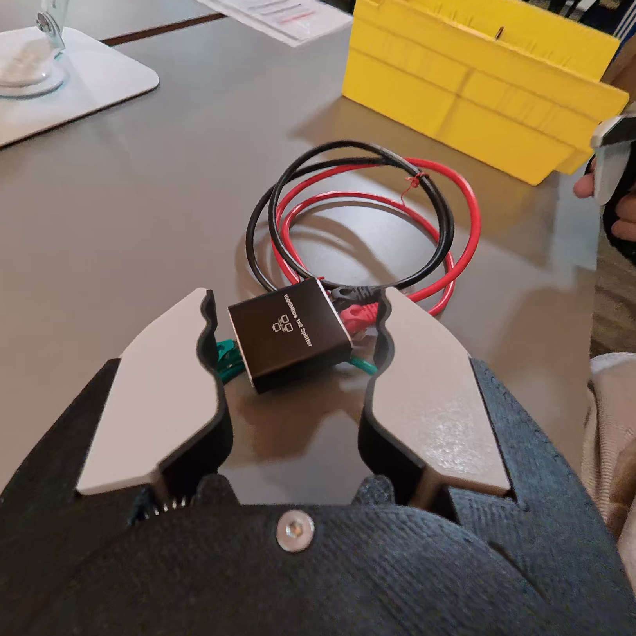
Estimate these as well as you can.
Length of the straight line joining the spot at pixel (252, 18) and the spot at pixel (549, 372)?
Options: 33.7 centimeters | 114.2 centimeters | 210.4 centimeters | 62.0 centimeters
=> 62.0 centimeters
How far off is the spot at pixel (471, 119) from whoever took this picture?
Options: 36.4 centimeters | 300.7 centimeters | 148.7 centimeters | 73.6 centimeters
=> 36.4 centimeters
Estimate depth: the spot at pixel (343, 119).
Options: 37.7 centimeters | 23.5 centimeters | 9.1 centimeters | 14.6 centimeters
=> 37.7 centimeters
Which is farther out, the spot at pixel (252, 18) or the spot at pixel (451, 616)?
Options: the spot at pixel (451, 616) | the spot at pixel (252, 18)
=> the spot at pixel (252, 18)
